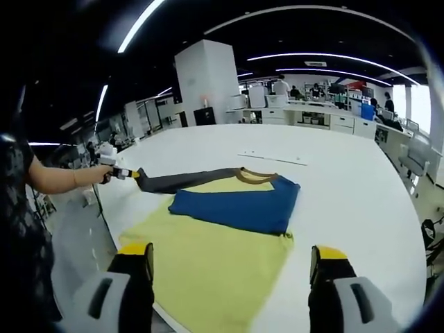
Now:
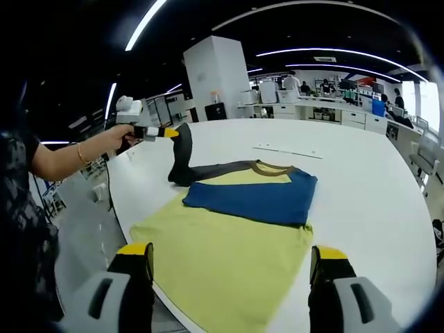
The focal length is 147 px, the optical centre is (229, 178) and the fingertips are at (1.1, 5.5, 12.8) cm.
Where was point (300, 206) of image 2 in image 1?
[281, 214]
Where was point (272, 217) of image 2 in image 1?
[254, 225]
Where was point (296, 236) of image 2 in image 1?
[276, 244]
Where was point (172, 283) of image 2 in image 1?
[160, 287]
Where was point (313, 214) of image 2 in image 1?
[294, 221]
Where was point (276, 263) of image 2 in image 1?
[257, 270]
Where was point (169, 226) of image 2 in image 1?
[156, 233]
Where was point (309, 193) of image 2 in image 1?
[291, 201]
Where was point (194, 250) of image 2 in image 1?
[180, 256]
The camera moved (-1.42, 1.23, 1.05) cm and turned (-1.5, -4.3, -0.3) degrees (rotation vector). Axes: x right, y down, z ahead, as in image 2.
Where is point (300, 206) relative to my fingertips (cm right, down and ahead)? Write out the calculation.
Match in image 1: (281, 214)
Lens distortion: small
Corrected for the turn = (281, 214) rotated by (1.5, 4.3, 0.3) degrees = (293, 211)
Shift in x = 293 - 300 = -7 px, too small to triangulate
Depth: about 28.0 cm
Right of the camera: about 14.9 cm
Down from the camera: about 6.0 cm
Offset = (right, down, depth) - fingertips = (14.9, 6.0, 28.0) - (1.1, 5.5, 12.8) = (13.8, 0.5, 15.2) cm
Between the fingers? no
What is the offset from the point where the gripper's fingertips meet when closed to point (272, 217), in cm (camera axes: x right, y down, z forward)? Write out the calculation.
Match in image 1: (254, 225)
Lens distortion: small
Corrected for the turn = (254, 225) rotated by (1.5, 4.3, 0.3) degrees = (265, 222)
Shift in x = 265 - 272 = -7 px, too small to triangulate
Depth: about 28.0 cm
Right of the camera: about 8.8 cm
Down from the camera: about 8.0 cm
Offset = (right, down, depth) - fingertips = (8.8, 8.0, 28.0) - (1.1, 5.5, 12.8) = (7.7, 2.5, 15.2) cm
Between the fingers? no
